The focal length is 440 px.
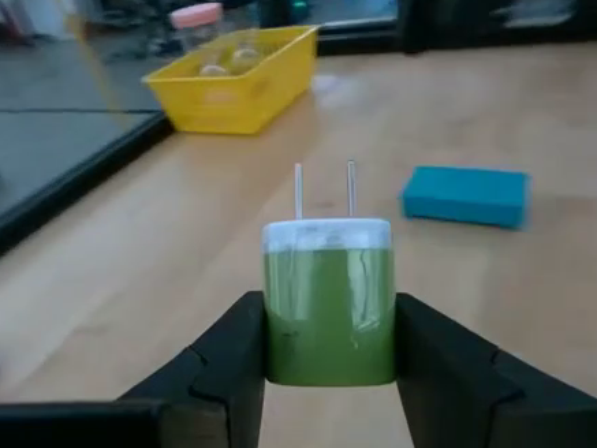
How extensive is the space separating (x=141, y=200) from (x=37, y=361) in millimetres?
147

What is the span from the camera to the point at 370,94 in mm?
425

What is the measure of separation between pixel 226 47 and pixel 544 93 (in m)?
0.287

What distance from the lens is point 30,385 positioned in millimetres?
199

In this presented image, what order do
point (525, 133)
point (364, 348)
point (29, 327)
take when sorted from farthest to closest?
1. point (525, 133)
2. point (29, 327)
3. point (364, 348)

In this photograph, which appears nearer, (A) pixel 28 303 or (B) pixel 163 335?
(B) pixel 163 335

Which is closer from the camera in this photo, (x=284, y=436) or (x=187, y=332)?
(x=284, y=436)

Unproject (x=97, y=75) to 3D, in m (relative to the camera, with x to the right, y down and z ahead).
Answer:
(-1.962, -1.445, 4.256)

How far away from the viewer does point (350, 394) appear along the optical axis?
0.171m

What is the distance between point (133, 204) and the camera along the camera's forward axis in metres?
0.329

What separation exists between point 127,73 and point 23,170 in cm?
186.6

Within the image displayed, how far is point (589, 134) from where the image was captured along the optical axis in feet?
0.975

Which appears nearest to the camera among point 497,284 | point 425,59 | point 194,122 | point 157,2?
point 497,284

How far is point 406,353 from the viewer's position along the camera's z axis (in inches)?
3.58

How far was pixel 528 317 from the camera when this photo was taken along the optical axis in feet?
0.612

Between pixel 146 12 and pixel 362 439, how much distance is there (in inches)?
191.87

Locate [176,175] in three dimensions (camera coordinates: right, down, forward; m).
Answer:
(-0.099, -0.039, 0.356)

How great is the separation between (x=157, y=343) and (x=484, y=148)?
9.56 inches

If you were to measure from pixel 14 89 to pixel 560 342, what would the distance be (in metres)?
5.370

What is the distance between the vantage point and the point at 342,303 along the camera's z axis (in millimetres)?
86

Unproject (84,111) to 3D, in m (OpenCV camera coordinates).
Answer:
(-1.698, -0.891, 3.443)

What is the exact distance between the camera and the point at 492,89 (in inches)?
15.20

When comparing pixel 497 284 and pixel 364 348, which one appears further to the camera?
pixel 497 284
